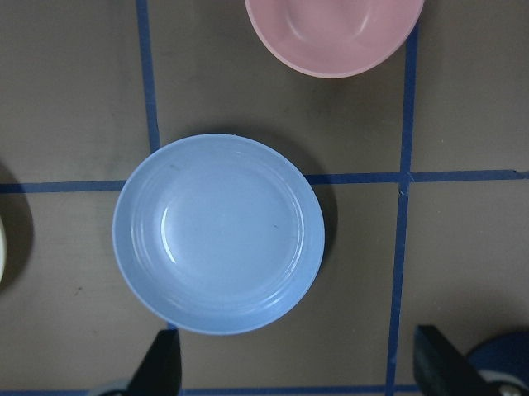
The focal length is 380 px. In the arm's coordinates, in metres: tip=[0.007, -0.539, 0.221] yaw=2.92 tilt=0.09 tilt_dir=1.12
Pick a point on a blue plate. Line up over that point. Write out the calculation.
Blue plate: at (219, 234)
Where the gripper would land: (283, 216)
Gap right in the picture ≈ -0.065 m
Gap up in the picture ≈ -0.019 m
Picture right, in the arm's axes = (cos(yaw), sin(yaw)) = (cos(2.92), sin(2.92)) = (-0.976, 0.220)
Picture up, in the arm's axes = (-sin(yaw), cos(yaw)) = (-0.220, -0.976)
Move = gap right × picture right + gap up × picture up = -0.065 × (-0.976, 0.220) + (-0.019) × (-0.220, -0.976) = (0.068, 0.004) m
Goal = tip + move = (0.007, -0.539) + (0.068, 0.004) = (0.075, -0.535) m
Distance to move = √(0.068² + 0.004²) = 0.068 m
Lined up to begin with (within 0.02 m)? 0.068 ≥ 0.02, so no
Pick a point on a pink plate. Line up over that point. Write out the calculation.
Pink plate: at (329, 39)
Where the gripper would land: (283, 216)
Gap right in the picture ≈ 0.041 m
Gap up in the picture ≈ 0.162 m
Picture right, in the arm's axes = (cos(yaw), sin(yaw)) = (cos(2.92), sin(2.92)) = (-0.976, 0.220)
Picture up, in the arm's axes = (-sin(yaw), cos(yaw)) = (-0.220, -0.976)
Move = gap right × picture right + gap up × picture up = 0.041 × (-0.976, 0.220) + 0.162 × (-0.220, -0.976) = (-0.076, -0.149) m
Goal = tip + move = (0.007, -0.539) + (-0.076, -0.149) = (-0.069, -0.688) m
Distance to move = √((-0.076)² + (-0.149)²) = 0.167 m
Lined up to begin with (within 0.02 m)? 0.167 ≥ 0.02, so no
